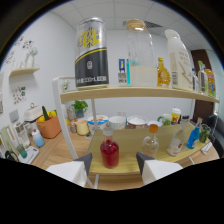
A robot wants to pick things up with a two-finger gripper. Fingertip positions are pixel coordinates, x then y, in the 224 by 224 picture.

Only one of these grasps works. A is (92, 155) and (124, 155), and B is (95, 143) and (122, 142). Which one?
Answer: B

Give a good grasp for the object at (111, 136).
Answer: [[93, 143], [124, 143]]

